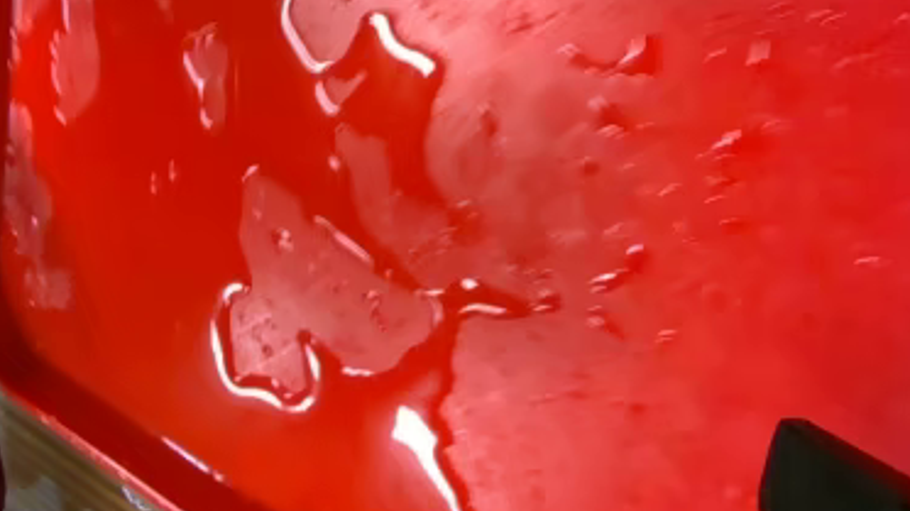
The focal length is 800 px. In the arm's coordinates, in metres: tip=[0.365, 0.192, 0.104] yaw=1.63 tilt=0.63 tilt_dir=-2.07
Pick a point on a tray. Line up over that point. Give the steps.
Tray: at (566, 79)
Spot straight below the gripper: (628, 266)
Offset right in the image ~ -0.016 m
Offset up in the image ~ 0.044 m
Image right, in the arm's axes = (cos(yaw), sin(yaw)) = (cos(1.63), sin(1.63)) = (-0.059, 0.998)
Image up, in the arm's axes = (-sin(yaw), cos(yaw)) = (-0.998, -0.059)
Move = offset right * image right + offset up * image up = -0.016 * (-0.059, 0.998) + 0.044 * (-0.998, -0.059) = (-0.043, -0.019) m
Goal = tip + move = (0.365, 0.192) + (-0.043, -0.019) = (0.322, 0.173) m
Length of the move = sqrt((-0.043)**2 + (-0.019)**2) = 0.047 m
Lined up before the move (within 0.02 m)? 0.047 >= 0.02, so no
